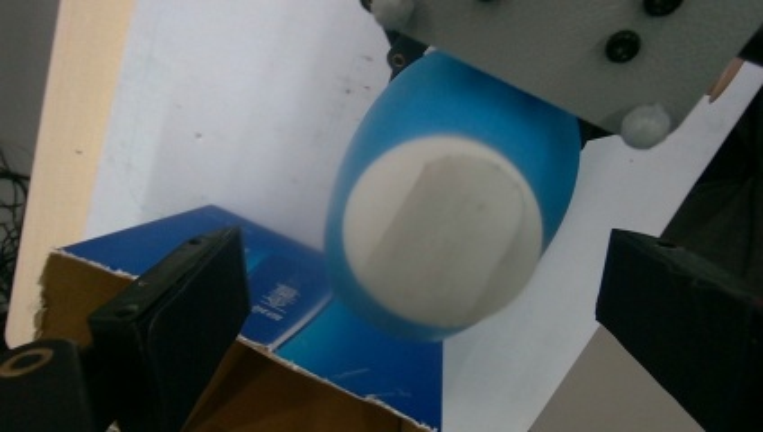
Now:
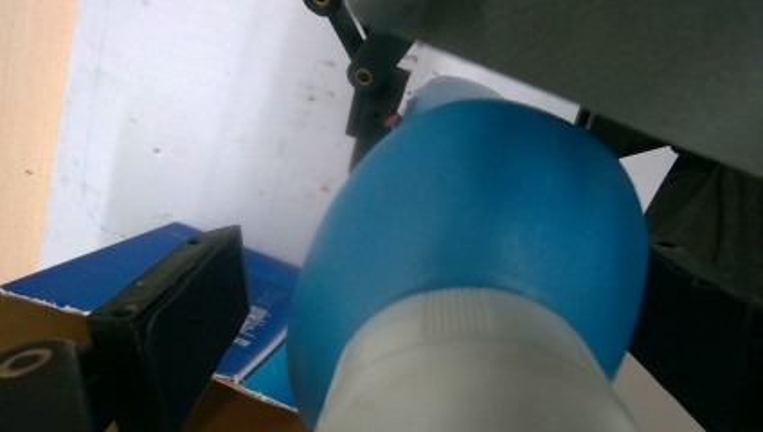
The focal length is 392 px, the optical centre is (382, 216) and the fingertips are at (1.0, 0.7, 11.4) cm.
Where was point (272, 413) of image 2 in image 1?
[303, 380]
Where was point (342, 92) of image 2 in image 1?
[377, 85]
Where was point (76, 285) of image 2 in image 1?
[119, 254]
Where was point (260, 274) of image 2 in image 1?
[288, 257]
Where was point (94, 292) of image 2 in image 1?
[135, 261]
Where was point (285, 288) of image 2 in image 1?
[312, 272]
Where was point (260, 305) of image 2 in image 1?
[291, 285]
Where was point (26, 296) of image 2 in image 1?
[83, 258]
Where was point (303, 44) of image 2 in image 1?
[342, 39]
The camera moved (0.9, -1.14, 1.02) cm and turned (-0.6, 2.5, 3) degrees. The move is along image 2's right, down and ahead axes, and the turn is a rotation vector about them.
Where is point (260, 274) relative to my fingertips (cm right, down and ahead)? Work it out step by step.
Same point in image 1: (288, 257)
Lens distortion: small
With the camera's turn undone = (288, 257) rotated by (0.6, -2.5, -3) degrees = (272, 259)
Parallax in y = 259 - 274 = -15 px
Pixels from centre = 259 - 216 = 43 px
Depth = (focal length · move down - pixels from centre · move ahead) / parallax = (392 · (-1.14) - 43 · 1.02) / (-15) = (-446.88 - 43.86) / (-15) = -490.74 / (-15) = 32.7 cm
Right of the camera = (x - centre x) · depth / focal length = (260 - 382) · 32.7 / 392 = -10.2 cm
Down from the camera = (y - centre y) · depth / focal length = (274 - 216) · 32.7 / 392 = 4.8 cm
From the fingertips = (right, down, depth) - fingertips = (-10.2, 4.8, 32.7) - (1.0, 0.7, 11.4) = (-11.2, 4.1, 21.3) cm
Between the fingers? no
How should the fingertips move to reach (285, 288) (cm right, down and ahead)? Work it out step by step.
Same point in image 1: (312, 272)
Lens distortion: small
With the camera's turn undone = (312, 272) rotated by (0.6, -2.5, -3) degrees = (297, 272)
Parallax in y = 272 - 288 = -16 px
Pixels from centre = 272 - 216 = 56 px
Depth = (focal length · move down - pixels from centre · move ahead) / parallax = (392 · (-1.14) - 56 · 1.02) / (-16) = (-446.88 - 57.12) / (-16) = -504 / (-16) = 31.5 cm
Right of the camera = (x - centre x) · depth / focal length = (285 - 382) · 31.5 / 392 = -7.8 cm
Down from the camera = (y - centre y) · depth / focal length = (288 - 216) · 31.5 / 392 = 5.8 cm
From the fingertips = (right, down, depth) - fingertips = (-7.8, 5.8, 31.5) - (1.0, 0.7, 11.4) = (-8.8, 5.1, 20.1) cm
Between the fingers? no
